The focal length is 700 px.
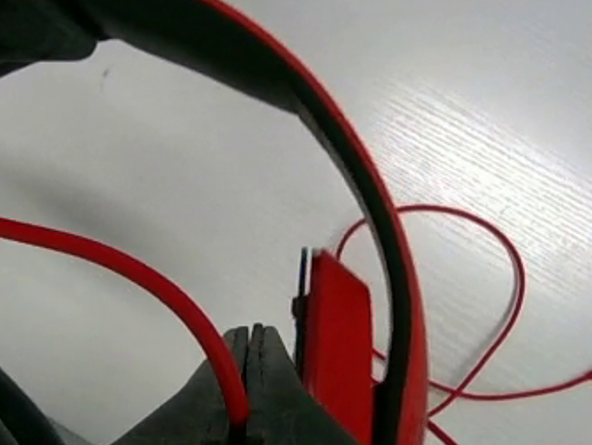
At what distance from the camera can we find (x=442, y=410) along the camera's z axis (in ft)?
1.312

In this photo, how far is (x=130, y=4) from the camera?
0.200 m

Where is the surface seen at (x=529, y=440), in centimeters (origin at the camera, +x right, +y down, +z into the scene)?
(13.4, 12.5, 39.9)

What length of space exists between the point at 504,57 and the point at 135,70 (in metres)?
0.219

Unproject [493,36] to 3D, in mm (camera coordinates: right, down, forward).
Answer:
(117, -110, 424)

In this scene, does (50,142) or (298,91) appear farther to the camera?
(50,142)

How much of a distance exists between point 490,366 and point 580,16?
0.215 metres

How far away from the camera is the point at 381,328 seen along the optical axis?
40.3cm

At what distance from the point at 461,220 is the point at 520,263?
0.138 feet

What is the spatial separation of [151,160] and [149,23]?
0.217 metres

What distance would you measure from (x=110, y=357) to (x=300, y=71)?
0.860 feet

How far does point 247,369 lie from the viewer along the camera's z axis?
0.371 feet

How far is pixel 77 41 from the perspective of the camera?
21.9 cm

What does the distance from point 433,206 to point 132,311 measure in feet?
0.608

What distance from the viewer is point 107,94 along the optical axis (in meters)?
0.415

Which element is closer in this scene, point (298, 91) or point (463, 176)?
point (298, 91)

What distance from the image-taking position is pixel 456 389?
1.313 ft

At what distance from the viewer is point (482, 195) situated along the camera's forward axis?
414 mm

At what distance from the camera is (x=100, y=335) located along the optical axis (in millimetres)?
401

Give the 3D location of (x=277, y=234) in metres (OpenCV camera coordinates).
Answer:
(-0.011, 0.007, 0.409)
